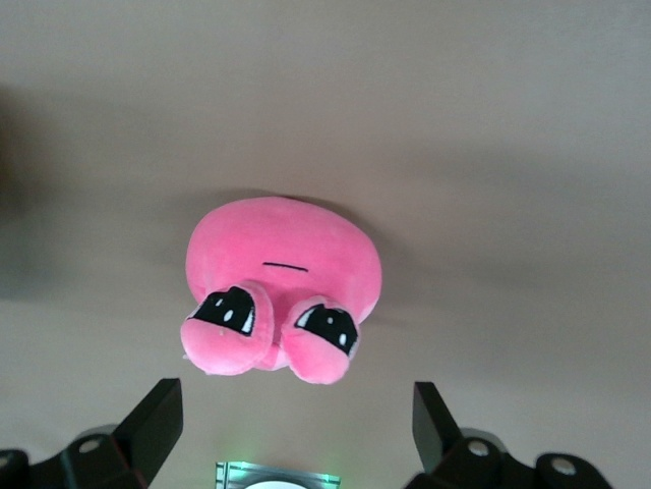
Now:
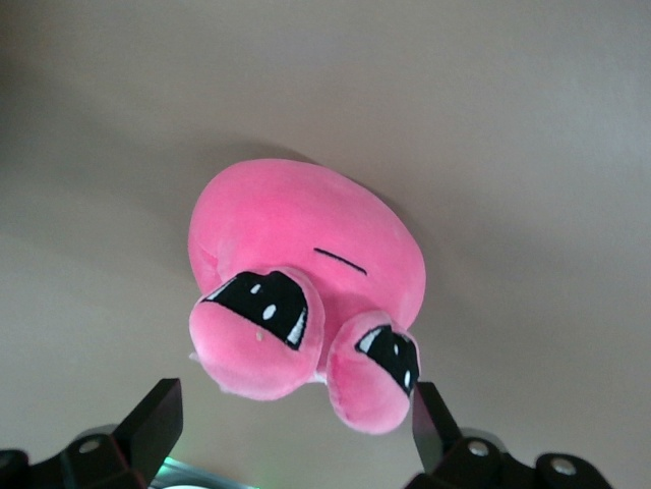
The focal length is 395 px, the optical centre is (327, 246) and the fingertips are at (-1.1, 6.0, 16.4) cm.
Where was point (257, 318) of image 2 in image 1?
[220, 321]
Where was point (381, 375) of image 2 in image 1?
[316, 340]
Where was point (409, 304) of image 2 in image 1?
[358, 284]
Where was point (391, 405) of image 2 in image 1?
[328, 360]
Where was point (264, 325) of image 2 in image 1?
[225, 324]
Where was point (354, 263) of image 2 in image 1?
[296, 265]
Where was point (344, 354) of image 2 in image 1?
[287, 331]
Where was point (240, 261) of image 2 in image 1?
[216, 285]
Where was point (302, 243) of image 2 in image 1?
[254, 262]
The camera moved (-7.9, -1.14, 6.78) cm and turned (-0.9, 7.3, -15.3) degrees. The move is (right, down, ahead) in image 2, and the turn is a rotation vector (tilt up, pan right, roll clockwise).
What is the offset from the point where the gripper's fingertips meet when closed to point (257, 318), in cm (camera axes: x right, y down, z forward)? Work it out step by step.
Same point in image 1: (220, 321)
Lens distortion: small
Corrected for the turn = (220, 321) rotated by (0.9, -7.3, 15.3) degrees = (148, 279)
Parallax in x = 148 - 257 = -109 px
Pixels from centre = 148 - 327 = -179 px
Depth = (focal length × move right - pixels from centre × move ahead) / parallax = (395 × (-7.9) - (-179) × 6.78) / (-109) = (-3120.5 - (-1213.62)) / (-109) = -1906.88 / (-109) = 17.5 cm
Right of the camera = (x - centre x) × depth / focal length = (257 - 327) × 17.5 / 395 = -3.1 cm
Down from the camera = (y - centre y) × depth / focal length = (318 - 246) × 17.5 / 395 = 3.2 cm
From the fingertips = (right, down, depth) - fingertips = (-3.1, 3.2, 17.5) - (-1.1, 6.0, 16.4) = (-2.0, -2.8, 1.1) cm
Between the fingers? no
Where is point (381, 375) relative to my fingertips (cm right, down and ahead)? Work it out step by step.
Same point in image 1: (316, 340)
Lens distortion: small
Corrected for the turn = (316, 340) rotated by (0.9, -7.3, 15.3) degrees = (242, 322)
Parallax in x = 242 - 381 = -139 px
Pixels from centre = 242 - 327 = -85 px
Depth = (focal length × move right - pixels from centre × move ahead) / parallax = (395 × (-7.9) - (-85) × 6.78) / (-139) = (-3120.5 - (-576.3)) / (-139) = -2544.2 / (-139) = 18.3 cm
Right of the camera = (x - centre x) × depth / focal length = (381 - 327) × 18.3 / 395 = 2.5 cm
Down from the camera = (y - centre y) × depth / focal length = (375 - 246) × 18.3 / 395 = 6.0 cm
From the fingertips = (right, down, depth) - fingertips = (2.5, 6.0, 18.3) - (-1.1, 6.0, 16.4) = (3.6, 0.0, 1.9) cm
Between the fingers? no
